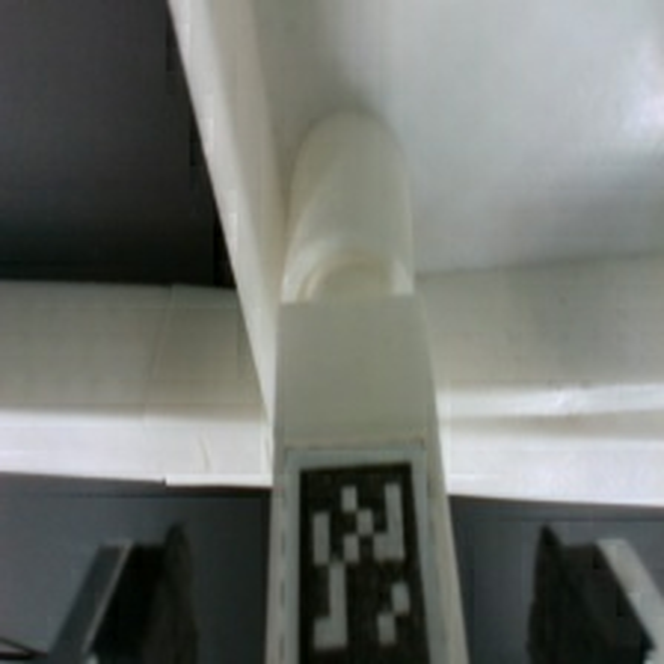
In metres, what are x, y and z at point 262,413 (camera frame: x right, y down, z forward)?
(-0.022, 0.014, 0.138)

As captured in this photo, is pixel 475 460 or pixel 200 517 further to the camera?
pixel 200 517

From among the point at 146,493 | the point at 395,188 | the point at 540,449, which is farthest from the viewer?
the point at 146,493

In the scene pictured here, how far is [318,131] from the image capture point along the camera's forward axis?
0.396ft

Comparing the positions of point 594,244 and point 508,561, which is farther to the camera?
point 508,561

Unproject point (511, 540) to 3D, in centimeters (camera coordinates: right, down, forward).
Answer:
(8.3, 5.7, 22.3)

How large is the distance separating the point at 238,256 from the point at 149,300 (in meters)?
0.060

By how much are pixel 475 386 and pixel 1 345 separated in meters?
0.145

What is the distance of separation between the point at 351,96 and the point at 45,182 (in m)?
0.093

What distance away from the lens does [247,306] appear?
0.379ft

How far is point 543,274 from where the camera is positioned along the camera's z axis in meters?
0.142

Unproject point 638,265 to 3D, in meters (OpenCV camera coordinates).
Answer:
(0.090, -0.010, 0.139)

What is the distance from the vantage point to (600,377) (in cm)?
12.7

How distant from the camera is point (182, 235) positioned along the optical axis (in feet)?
0.481

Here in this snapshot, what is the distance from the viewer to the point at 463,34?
11.2 centimetres

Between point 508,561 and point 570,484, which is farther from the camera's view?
point 508,561

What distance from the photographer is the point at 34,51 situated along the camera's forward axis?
12.1cm

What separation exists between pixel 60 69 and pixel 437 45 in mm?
97

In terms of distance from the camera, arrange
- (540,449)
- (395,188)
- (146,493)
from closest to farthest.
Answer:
1. (395,188)
2. (540,449)
3. (146,493)

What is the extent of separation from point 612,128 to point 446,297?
0.161 ft

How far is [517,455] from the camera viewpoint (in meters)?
0.137

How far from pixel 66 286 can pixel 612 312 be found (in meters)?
0.171

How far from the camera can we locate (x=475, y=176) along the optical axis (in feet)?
0.425
